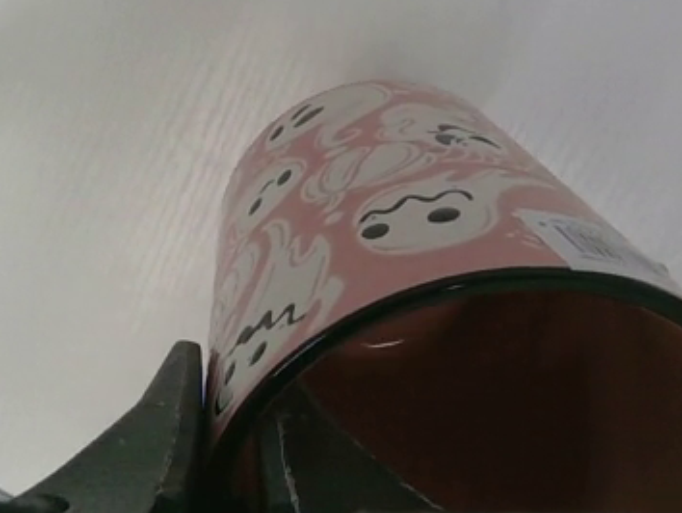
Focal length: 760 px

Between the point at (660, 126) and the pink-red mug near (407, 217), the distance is 7.5 in.
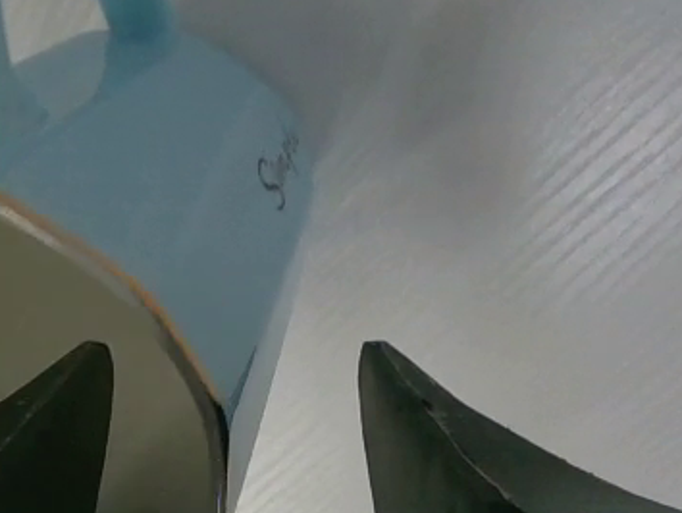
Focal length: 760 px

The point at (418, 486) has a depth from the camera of 3.9 in.
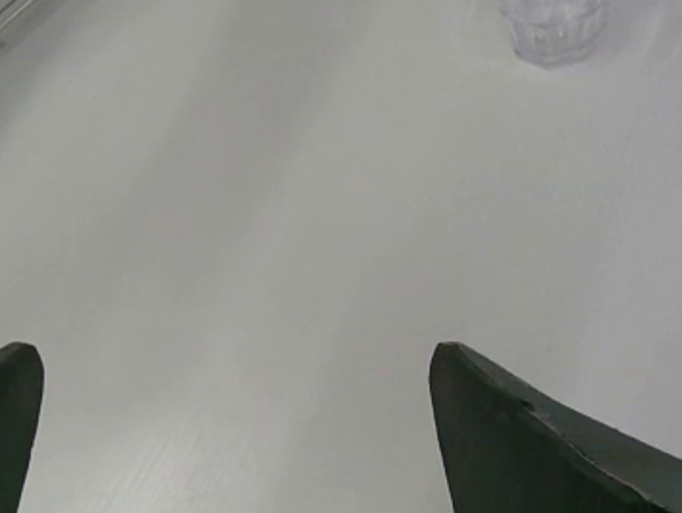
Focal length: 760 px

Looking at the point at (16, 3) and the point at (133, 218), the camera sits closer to the point at (133, 218).
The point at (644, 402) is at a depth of 12.7 in.
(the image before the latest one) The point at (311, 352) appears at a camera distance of 8.9 in.
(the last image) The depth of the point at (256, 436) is 14.2 in.
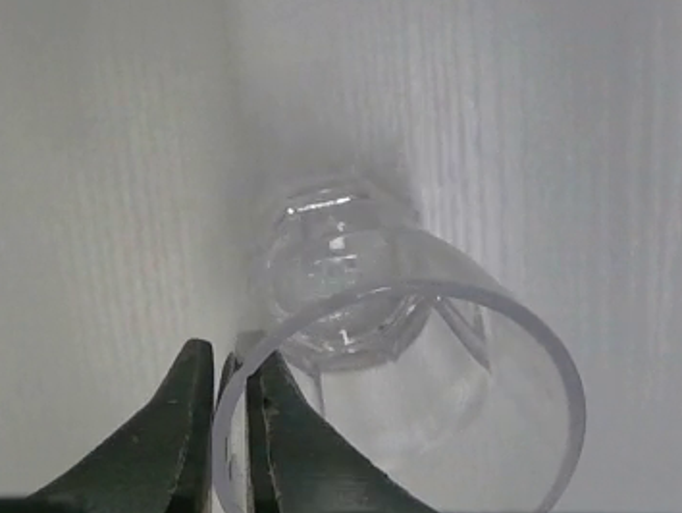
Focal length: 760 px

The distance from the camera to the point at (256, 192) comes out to 7.5 in.
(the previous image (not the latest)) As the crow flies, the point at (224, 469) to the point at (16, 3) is 15.3 in.
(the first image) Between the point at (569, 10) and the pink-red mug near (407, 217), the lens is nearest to the pink-red mug near (407, 217).
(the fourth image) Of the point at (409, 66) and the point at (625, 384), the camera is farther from the point at (625, 384).
